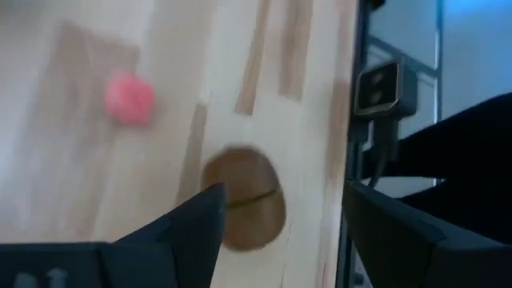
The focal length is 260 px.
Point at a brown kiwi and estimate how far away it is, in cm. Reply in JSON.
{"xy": [241, 168], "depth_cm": 15.6}
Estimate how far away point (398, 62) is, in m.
0.21
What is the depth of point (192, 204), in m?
0.08
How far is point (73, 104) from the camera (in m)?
0.15
